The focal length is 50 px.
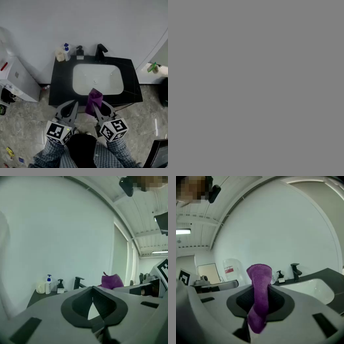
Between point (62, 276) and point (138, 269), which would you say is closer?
point (62, 276)

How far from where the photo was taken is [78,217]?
0.64m

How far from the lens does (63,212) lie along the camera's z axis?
0.54 m

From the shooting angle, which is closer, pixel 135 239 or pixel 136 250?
pixel 135 239

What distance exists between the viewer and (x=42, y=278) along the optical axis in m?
0.45

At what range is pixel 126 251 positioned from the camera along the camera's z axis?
1.90 m

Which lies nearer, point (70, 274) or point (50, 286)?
point (50, 286)

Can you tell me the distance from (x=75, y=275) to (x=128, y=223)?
242.2 cm

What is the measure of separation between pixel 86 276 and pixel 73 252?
1.162ft

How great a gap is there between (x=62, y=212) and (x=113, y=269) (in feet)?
4.96

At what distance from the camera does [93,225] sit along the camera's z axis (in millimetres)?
770

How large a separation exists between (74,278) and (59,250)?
1.155ft

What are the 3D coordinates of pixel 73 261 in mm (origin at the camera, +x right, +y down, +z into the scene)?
(-123, 17, 617)

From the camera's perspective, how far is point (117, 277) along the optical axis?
0.14 meters

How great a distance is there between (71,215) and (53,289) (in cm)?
89.2

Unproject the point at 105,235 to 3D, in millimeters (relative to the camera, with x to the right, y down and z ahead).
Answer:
(398, -455, 916)

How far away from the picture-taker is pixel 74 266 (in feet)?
2.06

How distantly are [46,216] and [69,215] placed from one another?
11.15 inches

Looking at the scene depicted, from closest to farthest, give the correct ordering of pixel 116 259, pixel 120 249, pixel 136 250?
pixel 116 259 → pixel 120 249 → pixel 136 250

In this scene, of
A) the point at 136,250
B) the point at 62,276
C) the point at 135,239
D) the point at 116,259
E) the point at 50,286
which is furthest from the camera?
the point at 136,250

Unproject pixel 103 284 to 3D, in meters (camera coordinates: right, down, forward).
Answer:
(0.053, 0.071, 0.142)

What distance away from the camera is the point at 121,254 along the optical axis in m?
1.57

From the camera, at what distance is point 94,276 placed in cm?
77.0
